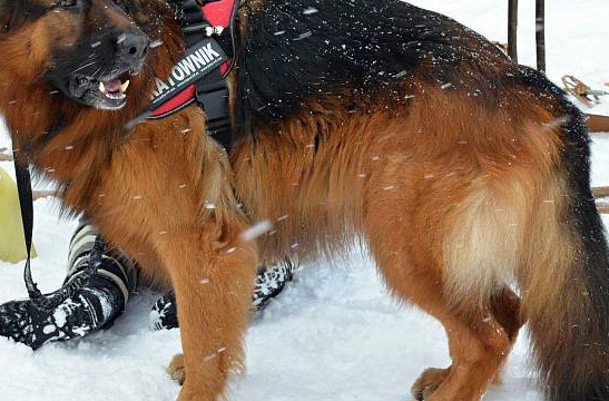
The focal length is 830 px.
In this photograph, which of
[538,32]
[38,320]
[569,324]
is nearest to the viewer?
[569,324]

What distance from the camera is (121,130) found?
2918 millimetres

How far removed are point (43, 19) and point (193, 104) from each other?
22.7 inches

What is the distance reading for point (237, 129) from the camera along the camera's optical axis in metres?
3.04

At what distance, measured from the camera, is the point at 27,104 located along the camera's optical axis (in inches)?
115

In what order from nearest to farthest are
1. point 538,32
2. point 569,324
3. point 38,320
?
1. point 569,324
2. point 38,320
3. point 538,32

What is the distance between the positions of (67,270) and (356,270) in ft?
4.73

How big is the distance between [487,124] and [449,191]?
0.27 m

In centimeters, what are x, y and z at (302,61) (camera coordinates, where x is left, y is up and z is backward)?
(1, 50, -302)

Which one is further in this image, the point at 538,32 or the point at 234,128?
the point at 538,32

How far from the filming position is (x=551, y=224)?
279 cm

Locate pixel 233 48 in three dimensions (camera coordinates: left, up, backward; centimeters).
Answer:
(26, 56, -307)

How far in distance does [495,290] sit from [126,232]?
135 centimetres

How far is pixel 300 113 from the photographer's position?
9.83 feet

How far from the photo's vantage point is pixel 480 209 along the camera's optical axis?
2.77m

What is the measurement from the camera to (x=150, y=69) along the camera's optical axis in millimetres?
2944

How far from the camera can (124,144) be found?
2.93 meters

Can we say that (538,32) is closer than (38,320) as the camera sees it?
No

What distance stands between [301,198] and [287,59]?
0.52 meters

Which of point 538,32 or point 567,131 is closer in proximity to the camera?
point 567,131

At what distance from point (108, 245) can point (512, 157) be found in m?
1.66

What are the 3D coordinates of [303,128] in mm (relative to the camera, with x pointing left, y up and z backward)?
(4, 260, -3007)

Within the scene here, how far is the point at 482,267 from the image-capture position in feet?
9.19
